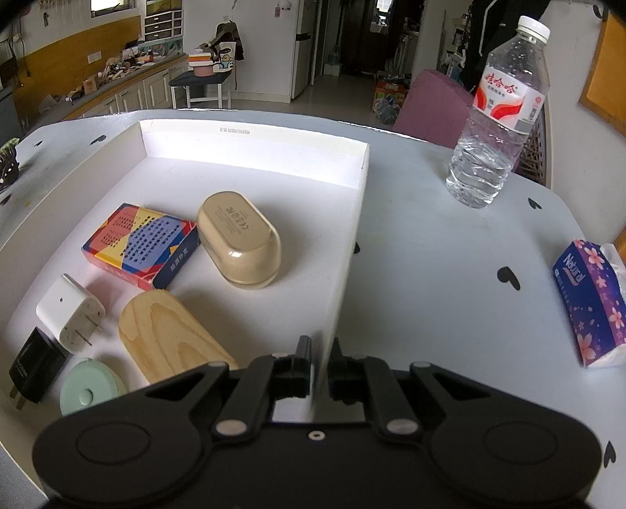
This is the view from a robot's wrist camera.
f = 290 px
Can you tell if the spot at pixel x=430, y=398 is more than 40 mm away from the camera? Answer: yes
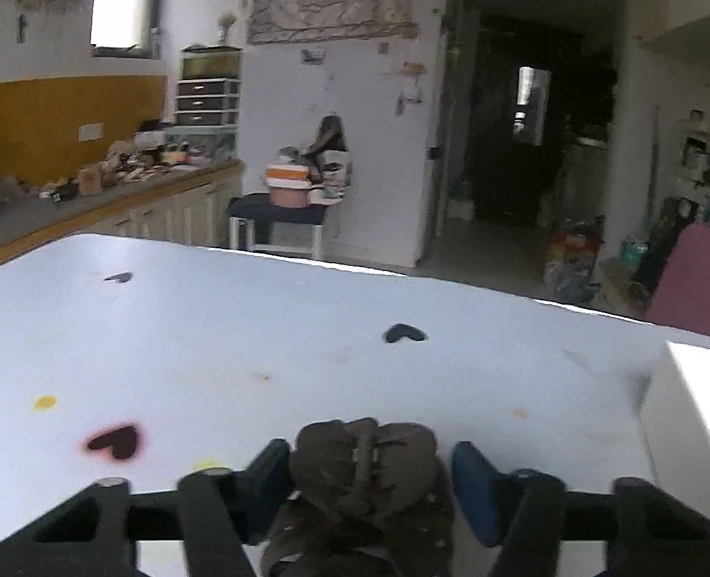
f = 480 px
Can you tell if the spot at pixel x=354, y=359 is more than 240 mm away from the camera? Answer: yes
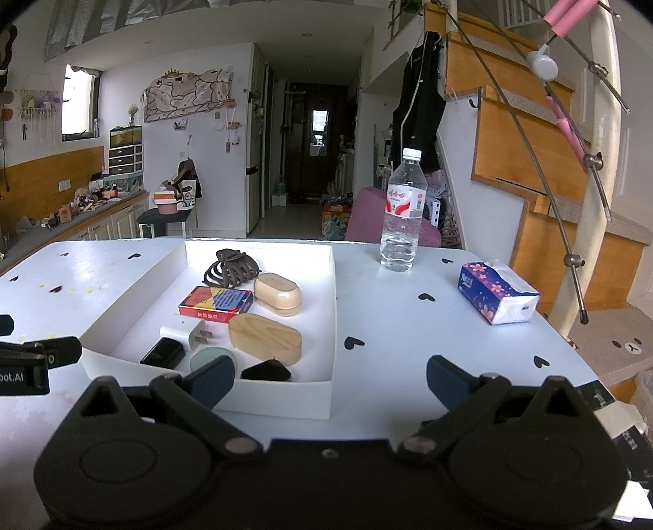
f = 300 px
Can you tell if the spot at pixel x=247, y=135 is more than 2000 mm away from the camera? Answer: yes
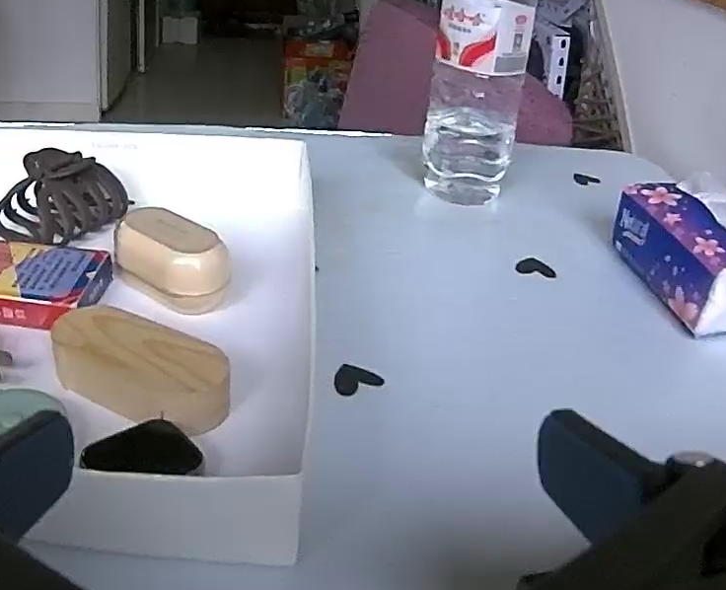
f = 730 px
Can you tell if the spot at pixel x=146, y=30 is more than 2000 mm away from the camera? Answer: yes
